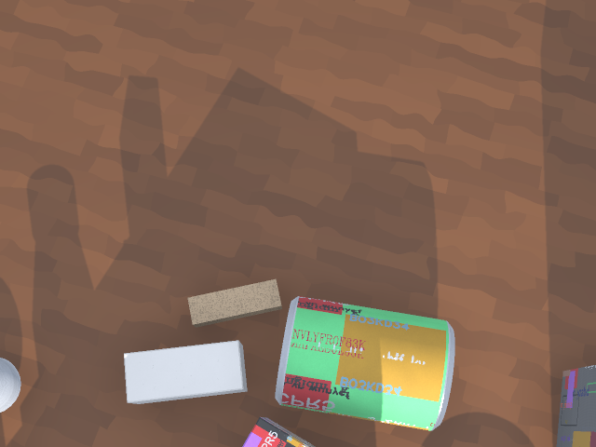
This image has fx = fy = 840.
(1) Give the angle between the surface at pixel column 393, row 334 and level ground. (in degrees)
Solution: 30
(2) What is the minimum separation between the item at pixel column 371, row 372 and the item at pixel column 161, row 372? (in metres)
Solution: 0.021
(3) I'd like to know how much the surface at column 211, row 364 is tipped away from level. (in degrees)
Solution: 0
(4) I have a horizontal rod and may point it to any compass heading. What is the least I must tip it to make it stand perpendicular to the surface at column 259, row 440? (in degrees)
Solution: 90
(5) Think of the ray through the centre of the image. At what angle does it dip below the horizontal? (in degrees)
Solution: 77
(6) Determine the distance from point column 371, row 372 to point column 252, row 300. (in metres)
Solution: 0.110
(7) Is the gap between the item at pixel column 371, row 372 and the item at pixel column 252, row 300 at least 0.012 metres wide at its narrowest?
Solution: No.
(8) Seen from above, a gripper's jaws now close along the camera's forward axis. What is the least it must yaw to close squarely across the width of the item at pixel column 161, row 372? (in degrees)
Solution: 7
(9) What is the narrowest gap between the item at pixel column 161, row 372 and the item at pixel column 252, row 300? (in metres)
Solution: 0.017
